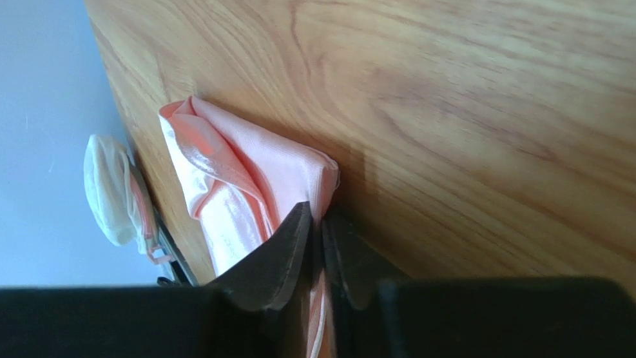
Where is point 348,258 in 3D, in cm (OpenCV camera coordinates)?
(0.7, 1.8, 9.3)

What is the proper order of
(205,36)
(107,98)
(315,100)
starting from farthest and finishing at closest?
1. (107,98)
2. (205,36)
3. (315,100)

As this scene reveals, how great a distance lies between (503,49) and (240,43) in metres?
0.12

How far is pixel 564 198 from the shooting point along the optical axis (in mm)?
75

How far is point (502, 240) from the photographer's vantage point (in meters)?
0.09

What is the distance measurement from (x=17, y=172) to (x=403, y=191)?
0.71 m

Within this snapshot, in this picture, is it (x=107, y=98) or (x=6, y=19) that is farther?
(x=107, y=98)

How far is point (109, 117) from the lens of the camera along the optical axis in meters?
0.65

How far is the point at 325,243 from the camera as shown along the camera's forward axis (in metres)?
0.12

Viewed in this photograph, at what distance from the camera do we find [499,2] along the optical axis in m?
0.07

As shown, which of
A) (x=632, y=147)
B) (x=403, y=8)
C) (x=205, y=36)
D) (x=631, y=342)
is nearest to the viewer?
(x=631, y=342)

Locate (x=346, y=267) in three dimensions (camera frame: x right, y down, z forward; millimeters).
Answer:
(6, 18, 88)

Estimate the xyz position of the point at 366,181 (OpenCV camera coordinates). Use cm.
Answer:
(1.5, 0.1, 12.7)

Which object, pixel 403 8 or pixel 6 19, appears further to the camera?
pixel 6 19

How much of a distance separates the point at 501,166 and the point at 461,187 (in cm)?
1.3

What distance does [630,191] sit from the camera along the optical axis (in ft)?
0.21

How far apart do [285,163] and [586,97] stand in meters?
0.11

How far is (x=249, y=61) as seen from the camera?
6.64 inches

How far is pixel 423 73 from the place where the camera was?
9.3cm

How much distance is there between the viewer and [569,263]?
0.08 m

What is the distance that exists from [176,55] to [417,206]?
0.20 meters

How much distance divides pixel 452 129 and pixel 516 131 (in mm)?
16

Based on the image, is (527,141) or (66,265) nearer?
(527,141)
